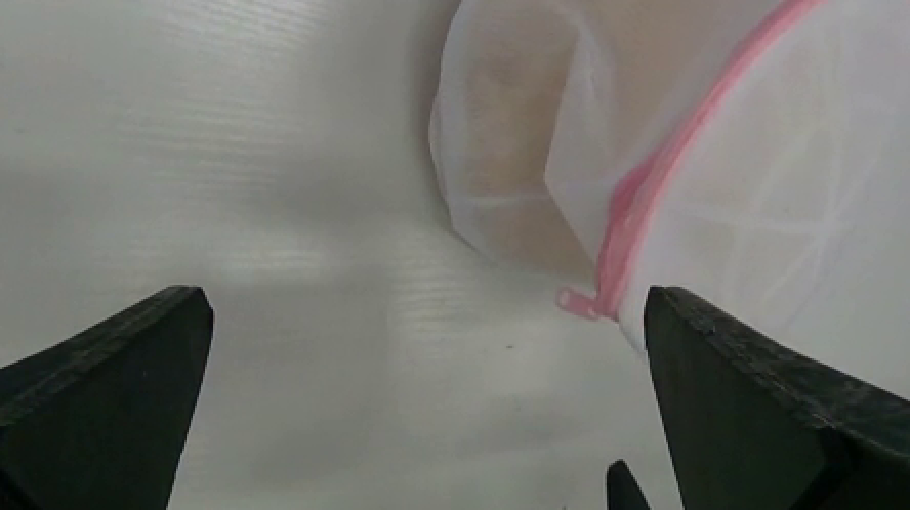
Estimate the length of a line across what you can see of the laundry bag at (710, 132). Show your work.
Real size ≈ 16.1 cm
Edge pixels: (454, 22), (861, 197)
Apparent size = √((861 − 454)² + (197 − 22)²) = 443 px
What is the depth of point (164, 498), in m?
0.124
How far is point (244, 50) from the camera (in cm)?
28.2
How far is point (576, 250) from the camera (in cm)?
28.6
